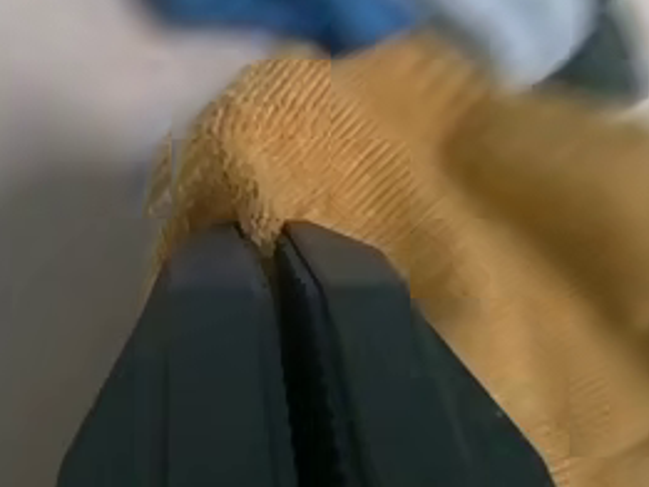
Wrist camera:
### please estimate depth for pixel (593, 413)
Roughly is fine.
7 inches

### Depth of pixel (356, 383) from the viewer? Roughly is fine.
3 inches

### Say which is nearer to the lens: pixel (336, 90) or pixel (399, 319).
pixel (399, 319)

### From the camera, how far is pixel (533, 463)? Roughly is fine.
3 inches

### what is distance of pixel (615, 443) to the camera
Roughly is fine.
7 inches

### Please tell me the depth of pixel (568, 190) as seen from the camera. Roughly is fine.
7 inches

